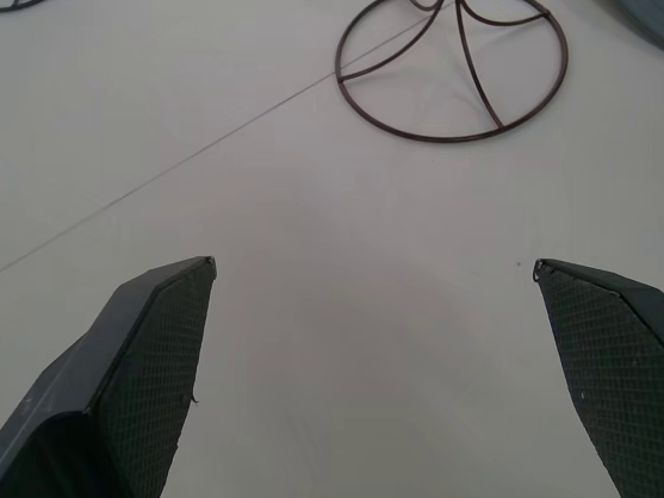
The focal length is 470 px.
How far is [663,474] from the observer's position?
0.06 meters

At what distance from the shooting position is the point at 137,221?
29.2cm

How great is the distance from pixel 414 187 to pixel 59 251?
22.3 centimetres

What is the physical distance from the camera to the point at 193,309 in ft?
0.30

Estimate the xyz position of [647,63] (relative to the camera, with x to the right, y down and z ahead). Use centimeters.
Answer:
(19.1, -11.3, 27.7)

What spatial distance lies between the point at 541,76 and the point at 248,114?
0.19 metres

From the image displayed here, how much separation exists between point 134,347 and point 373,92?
270 millimetres

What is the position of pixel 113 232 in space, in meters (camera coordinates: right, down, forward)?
(-0.136, -0.010, 0.292)

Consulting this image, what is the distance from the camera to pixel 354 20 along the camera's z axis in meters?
0.33

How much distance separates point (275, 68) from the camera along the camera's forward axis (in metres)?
0.33

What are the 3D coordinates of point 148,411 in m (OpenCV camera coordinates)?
(-0.027, 0.024, 0.068)

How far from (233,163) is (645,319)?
262 millimetres

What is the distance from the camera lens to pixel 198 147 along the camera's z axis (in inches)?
12.16

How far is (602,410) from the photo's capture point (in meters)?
0.08

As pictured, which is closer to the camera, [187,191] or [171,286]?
[171,286]

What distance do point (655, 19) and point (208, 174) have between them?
29.6cm

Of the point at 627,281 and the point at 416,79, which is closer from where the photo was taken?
the point at 627,281

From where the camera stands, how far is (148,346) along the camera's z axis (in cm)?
6.8

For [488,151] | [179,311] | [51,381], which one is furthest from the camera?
[488,151]

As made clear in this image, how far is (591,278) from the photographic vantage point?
0.257 ft

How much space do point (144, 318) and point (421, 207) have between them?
0.21m

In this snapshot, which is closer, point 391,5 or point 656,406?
point 656,406

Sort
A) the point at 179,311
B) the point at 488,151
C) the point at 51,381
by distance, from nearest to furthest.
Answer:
the point at 51,381 < the point at 179,311 < the point at 488,151
